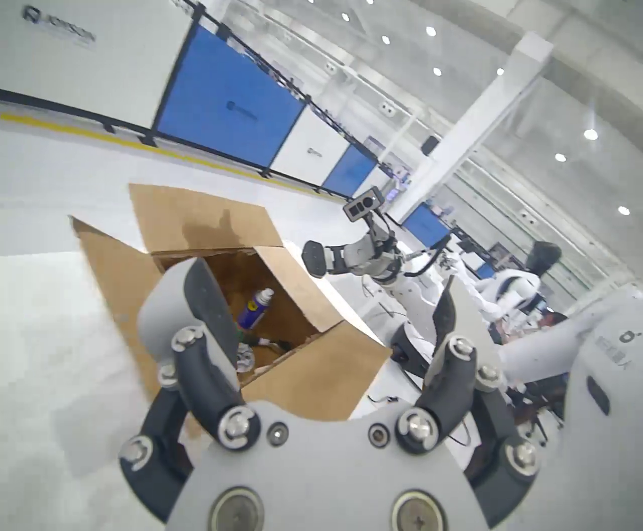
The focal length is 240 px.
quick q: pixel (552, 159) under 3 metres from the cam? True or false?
False
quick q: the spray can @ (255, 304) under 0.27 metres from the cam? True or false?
False
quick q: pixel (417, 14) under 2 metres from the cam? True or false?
False
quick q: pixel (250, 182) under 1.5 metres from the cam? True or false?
False
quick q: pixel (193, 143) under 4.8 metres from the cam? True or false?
True
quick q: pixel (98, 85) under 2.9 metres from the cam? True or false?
True
